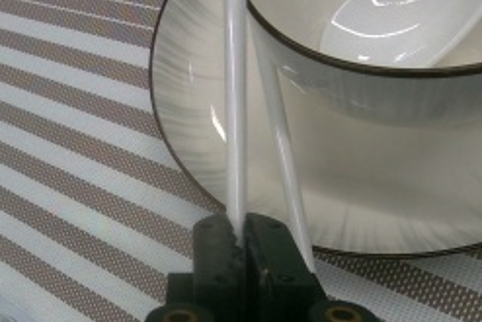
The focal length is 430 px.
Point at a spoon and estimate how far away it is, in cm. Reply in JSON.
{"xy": [399, 24], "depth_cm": 14.9}
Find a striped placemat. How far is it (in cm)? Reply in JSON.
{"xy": [34, 180], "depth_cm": 22.9}
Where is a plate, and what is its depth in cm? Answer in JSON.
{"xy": [426, 190], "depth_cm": 15.4}
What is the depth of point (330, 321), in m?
0.069
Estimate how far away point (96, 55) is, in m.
0.240
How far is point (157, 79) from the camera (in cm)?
18.0
